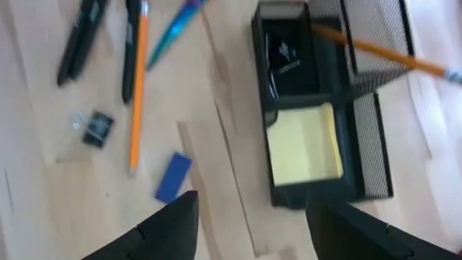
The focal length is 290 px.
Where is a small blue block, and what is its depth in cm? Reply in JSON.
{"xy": [174, 178], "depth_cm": 28.1}
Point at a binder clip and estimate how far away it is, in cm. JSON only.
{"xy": [96, 127], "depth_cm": 27.4}
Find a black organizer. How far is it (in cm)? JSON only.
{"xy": [335, 80], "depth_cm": 31.5}
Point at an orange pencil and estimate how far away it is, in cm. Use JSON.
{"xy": [392, 53], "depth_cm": 23.4}
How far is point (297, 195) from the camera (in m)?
0.300
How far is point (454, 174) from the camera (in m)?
0.333
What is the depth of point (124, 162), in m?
0.283
